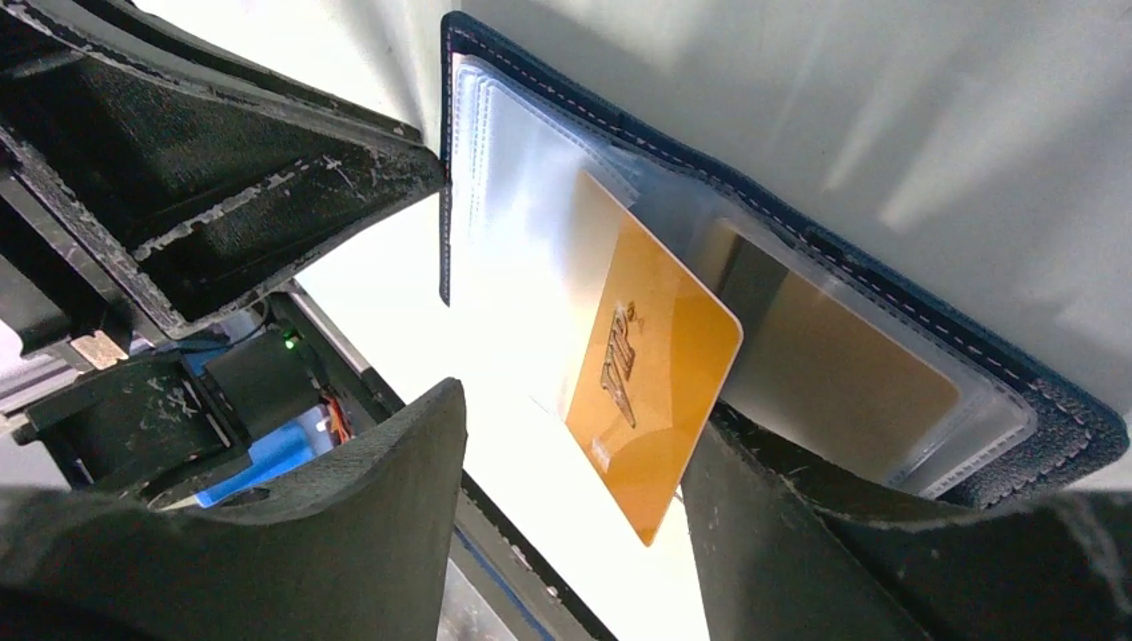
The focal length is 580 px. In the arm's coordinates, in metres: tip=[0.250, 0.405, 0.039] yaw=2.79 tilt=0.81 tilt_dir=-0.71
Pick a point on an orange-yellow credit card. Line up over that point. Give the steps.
Orange-yellow credit card: pixel (666, 337)
Spot straight below the gripper: (585, 377)
Gap right in the image ≈ 0.025 m
Gap up in the image ≈ 0.030 m
Image right, in the arm's axes = (cos(yaw), sin(yaw)) = (cos(2.79), sin(2.79)) = (-0.939, 0.344)
Image up, in the arm's axes = (-sin(yaw), cos(yaw)) = (-0.344, -0.939)
Move = gap right × image right + gap up × image up = 0.025 × (-0.939, 0.344) + 0.030 × (-0.344, -0.939) = (-0.034, -0.020) m
Goal = tip + move = (0.250, 0.405) + (-0.034, -0.020) = (0.216, 0.385) m
Length of the move = √((-0.034)² + (-0.020)²) = 0.039 m
Lined up before the move (within 0.02 m)? 0.039 ≥ 0.02, so no
